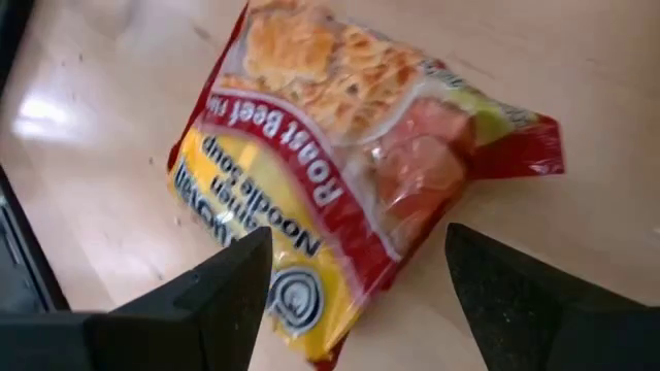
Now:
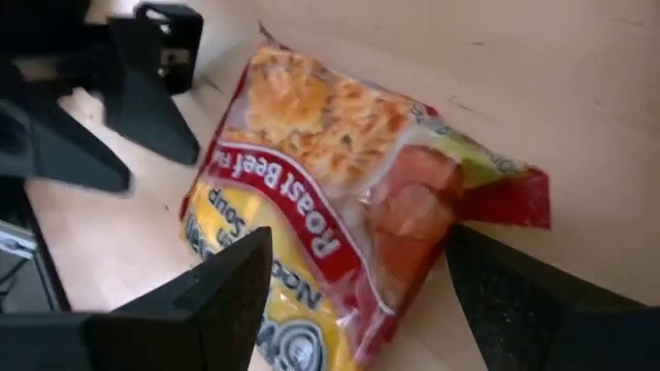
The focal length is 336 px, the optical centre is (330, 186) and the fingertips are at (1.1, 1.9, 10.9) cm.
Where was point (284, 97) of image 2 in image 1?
[286, 43]
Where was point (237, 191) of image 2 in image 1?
[234, 139]
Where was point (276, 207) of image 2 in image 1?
[276, 156]
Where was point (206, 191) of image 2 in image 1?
[199, 139]
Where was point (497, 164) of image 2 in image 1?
[510, 115]
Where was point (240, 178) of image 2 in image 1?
[237, 126]
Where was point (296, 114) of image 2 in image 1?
[299, 62]
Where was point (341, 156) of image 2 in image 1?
[348, 106]
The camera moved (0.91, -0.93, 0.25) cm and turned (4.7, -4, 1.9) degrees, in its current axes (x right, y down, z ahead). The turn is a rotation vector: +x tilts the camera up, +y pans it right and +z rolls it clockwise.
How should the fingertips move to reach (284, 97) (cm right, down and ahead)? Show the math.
Match in image 1: (286, 43)
Lens distortion: small
With the camera's turn undone = (286, 43) rotated by (-4.7, 4, -1.9) degrees = (307, 76)
Disparity in x = 307 - 284 = 23 px
Pixels from centre = 307 - 330 = -23 px
Depth = (focal length * move right - pixels from centre * move ahead) / disparity = (336 * 0.91 - (-23) * 0.25) / 23 = (305.76 - (-5.75)) / 23 = 311.51 / 23 = 13.5 cm
Right of the camera = (x - centre x) * depth / focal length = (284 - 330) * 13.5 / 336 = -1.8 cm
Down from the camera = (y - centre y) * depth / focal length = (97 - 186) * 13.5 / 336 = -3.6 cm
From the fingertips = (right, down, depth) - fingertips = (-1.8, -3.6, 13.5) - (1.1, 1.9, 10.9) = (-2.9, -5.5, 2.6) cm
Between the fingers? no
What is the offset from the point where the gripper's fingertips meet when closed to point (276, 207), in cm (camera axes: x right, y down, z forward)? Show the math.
Match in image 1: (276, 156)
Lens distortion: small
With the camera's turn undone = (276, 156) rotated by (-4.7, 4, -1.9) degrees = (300, 185)
Disparity in x = 300 - 276 = 24 px
Pixels from centre = 300 - 330 = -30 px
Depth = (focal length * move right - pixels from centre * move ahead) / disparity = (336 * 0.91 - (-30) * 0.25) / 24 = (305.76 - (-7.5)) / 24 = 313.26 / 24 = 13.1 cm
Right of the camera = (x - centre x) * depth / focal length = (276 - 330) * 13.1 / 336 = -2.1 cm
Down from the camera = (y - centre y) * depth / focal length = (207 - 186) * 13.1 / 336 = 0.8 cm
From the fingertips = (right, down, depth) - fingertips = (-2.1, 0.8, 13.1) - (1.1, 1.9, 10.9) = (-3.2, -1.1, 2.2) cm
Between the fingers? no
